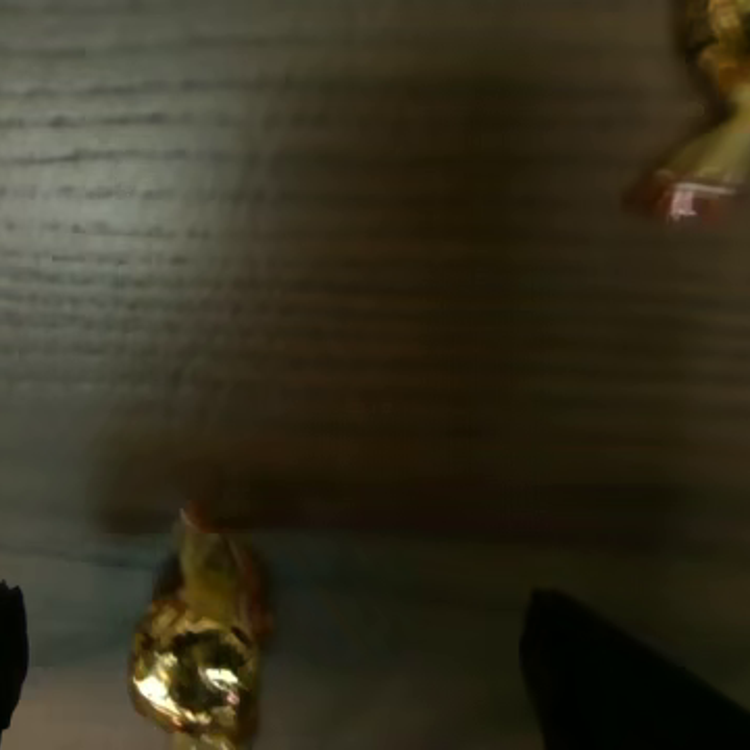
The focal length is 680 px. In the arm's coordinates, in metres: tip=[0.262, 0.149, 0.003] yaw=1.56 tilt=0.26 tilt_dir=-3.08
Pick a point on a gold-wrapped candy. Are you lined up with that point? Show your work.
Gold-wrapped candy: pixel (194, 667)
Spot straight below the gripper: (287, 530)
Offset right in the picture ≈ -0.015 m
Offset up in the picture ≈ -0.019 m
Picture right, in the arm's axes = (cos(yaw), sin(yaw)) = (cos(1.56), sin(1.56)) = (0.011, 1.000)
Picture up, in the arm's axes = (-sin(yaw), cos(yaw)) = (-1.000, 0.011)
Move = offset right · picture right + offset up · picture up = -0.015 · (0.011, 1.000) + (-0.019) · (-1.000, 0.011) = (0.019, -0.015) m
Target = tip + move = (0.262, 0.149) + (0.019, -0.015) = (0.281, 0.134) m
Distance to move = √(0.019² + (-0.015)²) = 0.024 m
Lined up (within 0.02 m)? 0.024 ≥ 0.02, so no
